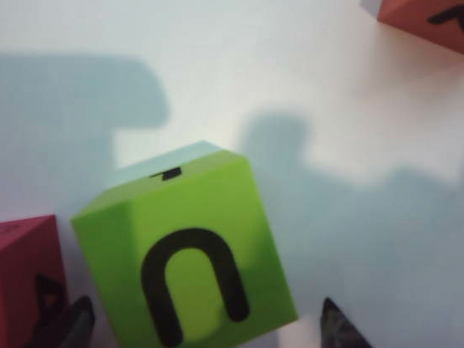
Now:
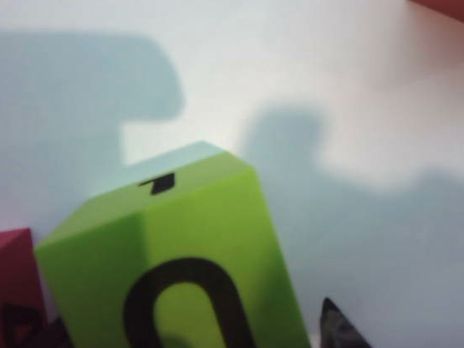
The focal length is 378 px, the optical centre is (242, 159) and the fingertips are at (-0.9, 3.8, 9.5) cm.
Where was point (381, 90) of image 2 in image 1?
[358, 99]
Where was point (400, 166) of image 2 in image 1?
[376, 163]
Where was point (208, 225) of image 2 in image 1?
[209, 202]
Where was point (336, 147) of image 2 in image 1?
[320, 147]
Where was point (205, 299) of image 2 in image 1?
[207, 263]
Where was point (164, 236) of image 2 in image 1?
[173, 210]
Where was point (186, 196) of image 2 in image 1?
[190, 179]
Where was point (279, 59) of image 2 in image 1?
[268, 73]
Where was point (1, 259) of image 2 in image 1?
[34, 237]
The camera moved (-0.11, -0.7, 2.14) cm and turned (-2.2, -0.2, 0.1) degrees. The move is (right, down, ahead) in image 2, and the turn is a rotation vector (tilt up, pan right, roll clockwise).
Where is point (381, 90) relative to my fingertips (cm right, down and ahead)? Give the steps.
Match in image 1: (358, 99)
Lens distortion: small
Corrected for the turn = (358, 99) rotated by (2.2, 0.2, -0.1) degrees = (360, 84)
Parallax in x = 360 − 381 = -21 px
Pixels from centre = 360 − 242 = 118 px
Depth = (focal length × move right − pixels from centre × move ahead) / parallax = (378 × (-0.11) − 118 × 2.14) / (-21) = (-41.58 − 252.52) / (-21) = -294.1 / (-21) = 14.0 cm
Right of the camera = (x − centre x) × depth / focal length = (381 − 242) × 14.0 / 378 = 5.1 cm
Down from the camera = (y − centre y) × depth / focal length = (90 − 159) × 14.0 / 378 = -2.6 cm
Offset = (right, down, depth) − fingertips = (5.1, -2.6, 14.0) − (-0.9, 3.8, 9.5) = (6.0, -6.4, 4.5) cm
Between the fingers? no
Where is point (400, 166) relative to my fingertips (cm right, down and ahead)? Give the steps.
Match in image 1: (376, 163)
Lens distortion: small
Corrected for the turn = (376, 163) rotated by (2.2, 0.2, -0.1) degrees = (378, 148)
Parallax in x = 378 − 400 = -22 px
Pixels from centre = 378 − 242 = 136 px
Depth = (focal length × move right − pixels from centre × move ahead) / parallax = (378 × (-0.11) − 136 × 2.14) / (-22) = (-41.58 − 291.04) / (-22) = -332.62 / (-22) = 15.1 cm
Right of the camera = (x − centre x) × depth / focal length = (400 − 242) × 15.1 / 378 = 6.3 cm
Down from the camera = (y − centre y) × depth / focal length = (166 − 159) × 15.1 / 378 = 0.3 cm
Offset = (right, down, depth) − fingertips = (6.3, 0.3, 15.1) − (-0.9, 3.8, 9.5) = (7.2, -3.5, 5.6) cm
Between the fingers? no
